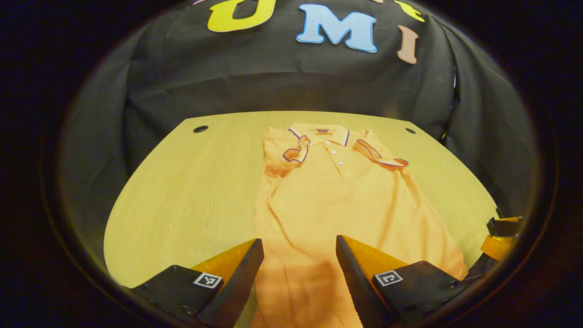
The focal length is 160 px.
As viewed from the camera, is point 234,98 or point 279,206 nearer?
point 279,206

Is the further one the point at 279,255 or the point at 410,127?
the point at 410,127

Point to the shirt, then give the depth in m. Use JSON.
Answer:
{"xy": [338, 204], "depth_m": 0.247}

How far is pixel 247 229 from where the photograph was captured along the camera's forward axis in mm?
206

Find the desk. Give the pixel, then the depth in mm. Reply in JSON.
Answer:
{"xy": [189, 185], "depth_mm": 270}

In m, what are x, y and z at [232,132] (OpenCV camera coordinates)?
(-0.187, -0.113, 0.468)

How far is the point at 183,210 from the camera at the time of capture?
22.0 cm

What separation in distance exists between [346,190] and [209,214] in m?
0.240

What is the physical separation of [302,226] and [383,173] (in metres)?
0.226

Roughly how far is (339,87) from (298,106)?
21.6 centimetres

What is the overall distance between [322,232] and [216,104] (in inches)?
28.12

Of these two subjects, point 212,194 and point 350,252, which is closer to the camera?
point 350,252

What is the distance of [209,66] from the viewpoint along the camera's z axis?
50.7 cm

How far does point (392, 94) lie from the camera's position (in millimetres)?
619

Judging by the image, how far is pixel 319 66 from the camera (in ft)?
1.828

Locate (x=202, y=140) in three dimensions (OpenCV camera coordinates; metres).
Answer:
(-0.268, -0.081, 0.422)

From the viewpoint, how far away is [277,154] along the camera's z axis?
0.348 meters

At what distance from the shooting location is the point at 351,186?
0.281 m

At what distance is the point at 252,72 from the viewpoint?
559 mm
